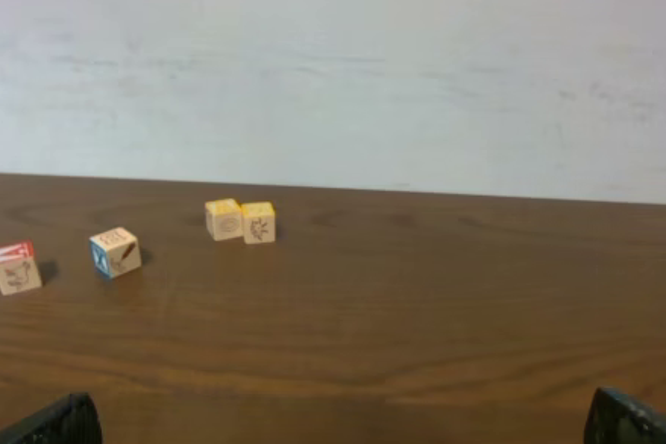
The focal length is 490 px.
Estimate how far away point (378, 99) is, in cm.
55.1
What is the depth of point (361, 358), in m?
0.348
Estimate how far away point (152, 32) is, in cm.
52.1
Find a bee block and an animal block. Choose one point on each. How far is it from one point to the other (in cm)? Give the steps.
Bee block: at (11, 259), depth ≈ 38.5 cm
Animal block: at (116, 252), depth ≈ 41.1 cm
Difference in the image plane ≈ 7.2 cm
Depth difference = 41.1 - 38.5 = 2.6 cm
Total distance = sqrt(difference in the image plane^2 + depth difference^2) = sqrt(7.2^2 + 2.6^2) = 7.7 cm
